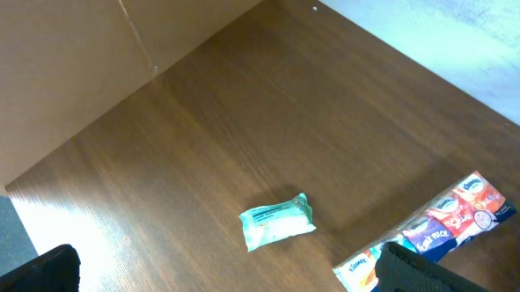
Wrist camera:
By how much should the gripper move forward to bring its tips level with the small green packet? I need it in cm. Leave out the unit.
29
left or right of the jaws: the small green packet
right
